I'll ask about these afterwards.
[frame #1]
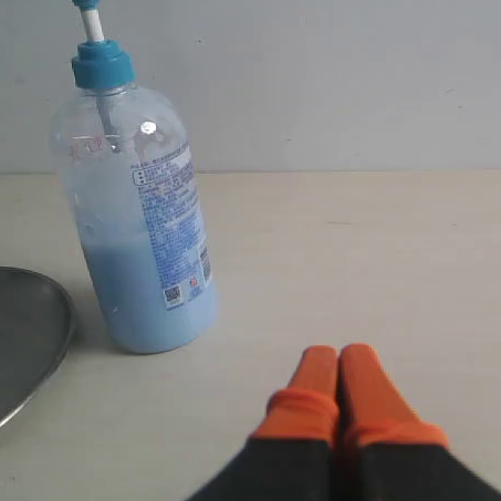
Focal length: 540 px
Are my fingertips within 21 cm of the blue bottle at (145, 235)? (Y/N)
N
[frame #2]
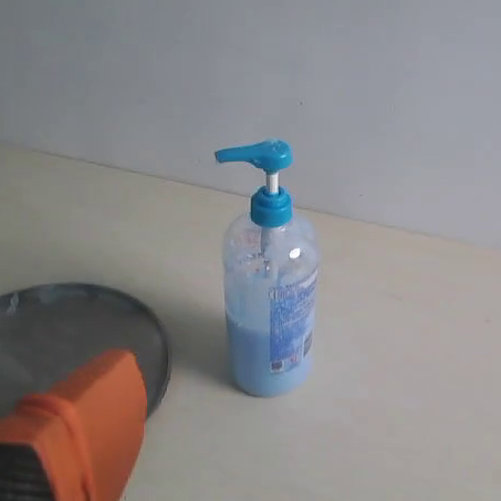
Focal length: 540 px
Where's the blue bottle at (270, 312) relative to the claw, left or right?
Left
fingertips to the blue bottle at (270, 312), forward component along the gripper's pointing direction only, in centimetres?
32.4 cm
